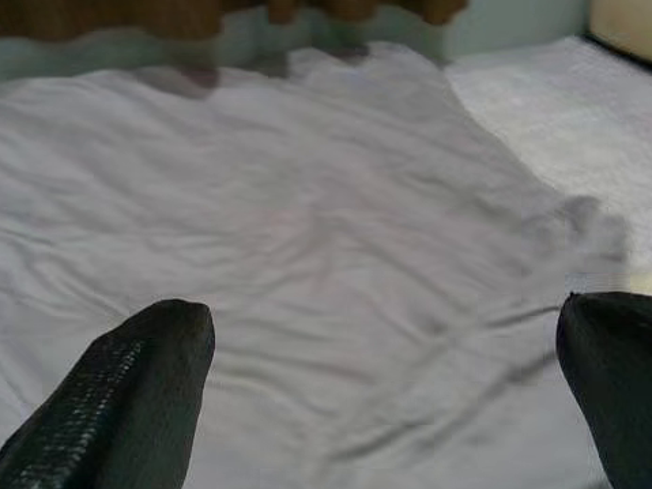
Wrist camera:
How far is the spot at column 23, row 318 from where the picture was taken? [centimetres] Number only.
51.6
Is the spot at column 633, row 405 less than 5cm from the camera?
No
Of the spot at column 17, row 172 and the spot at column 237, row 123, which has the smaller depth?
spot at column 17, row 172
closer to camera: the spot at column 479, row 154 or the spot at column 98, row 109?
spot at column 479, row 154
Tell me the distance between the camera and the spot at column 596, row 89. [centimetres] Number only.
97.3
